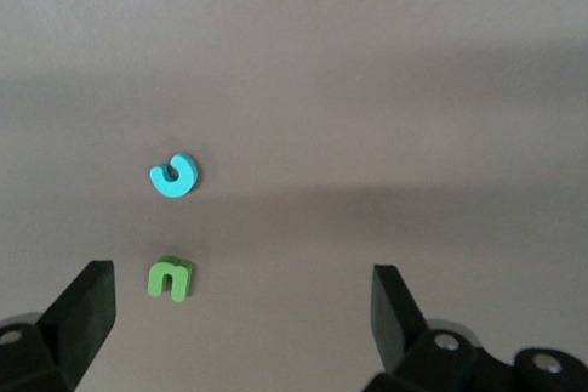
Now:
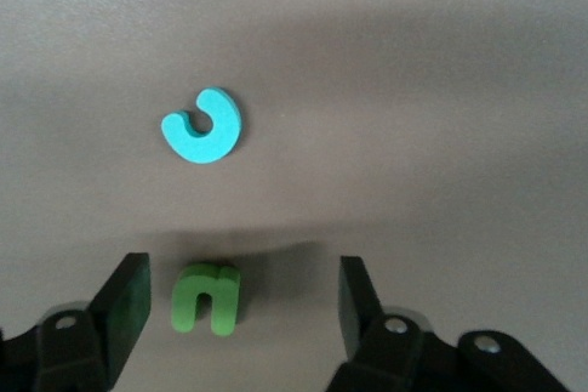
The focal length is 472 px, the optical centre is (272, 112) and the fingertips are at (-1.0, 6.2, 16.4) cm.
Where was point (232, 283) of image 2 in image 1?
[185, 270]
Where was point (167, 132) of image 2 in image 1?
[152, 176]
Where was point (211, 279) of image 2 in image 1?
[173, 266]
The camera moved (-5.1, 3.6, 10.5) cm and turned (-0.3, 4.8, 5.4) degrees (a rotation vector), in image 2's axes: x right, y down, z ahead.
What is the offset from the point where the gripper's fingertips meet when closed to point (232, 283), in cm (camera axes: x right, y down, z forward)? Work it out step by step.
Same point in image 1: (185, 270)
Lens distortion: small
With the camera's turn undone = (185, 270) rotated by (0.3, -4.8, -5.4) degrees = (159, 280)
Disparity in x = 159 − 232 = -73 px
Pixels from centre = 159 − 272 = -113 px
Depth = (focal length × move right − pixels from centre × move ahead) / disparity = (472 × (-5.1) − (-113) × 10.5) / (-73) = (-2407.2 − (-1186.5)) / (-73) = -1220.7 / (-73) = 16.7 cm
Right of the camera = (x − centre x) × depth / focal length = (232 − 272) × 16.7 / 472 = -1.4 cm
Down from the camera = (y − centre y) × depth / focal length = (283 − 112) × 16.7 / 472 = 6.1 cm
Offset = (right, down, depth) − fingertips = (-1.4, 6.1, 16.7) − (-1.0, 6.2, 16.4) = (-0.4, -0.1, 0.3) cm
Is that point where the fingertips would close? yes
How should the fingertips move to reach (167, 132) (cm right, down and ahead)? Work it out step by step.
Same point in image 1: (152, 176)
Lens distortion: small
With the camera's turn undone = (152, 176) rotated by (0.3, -4.8, -5.4) degrees = (116, 188)
Disparity in y = 188 − 132 = 56 px
Pixels from centre = 188 − 112 = 76 px
Depth = (focal length × move down − pixels from centre × move ahead) / disparity = (472 × 3.6 − 76 × 10.5) / 56 = (1699.2 − 798) / 56 = 901.2 / 56 = 16.1 cm
Right of the camera = (x − centre x) × depth / focal length = (167 − 272) × 16.1 / 472 = -3.6 cm
Down from the camera = (y − centre y) × depth / focal length = (132 − 112) × 16.1 / 472 = 0.7 cm
Offset = (right, down, depth) − fingertips = (-3.6, 0.7, 16.1) − (-1.0, 6.2, 16.4) = (-2.6, -5.5, -0.3) cm
Is that point where the fingertips would close? no
